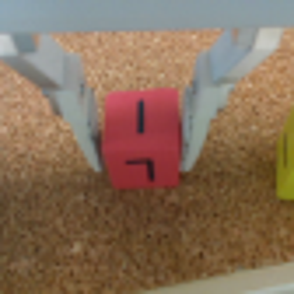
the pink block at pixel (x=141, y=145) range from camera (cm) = 15.0
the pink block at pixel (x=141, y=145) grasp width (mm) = 30
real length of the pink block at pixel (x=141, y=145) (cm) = 4.4
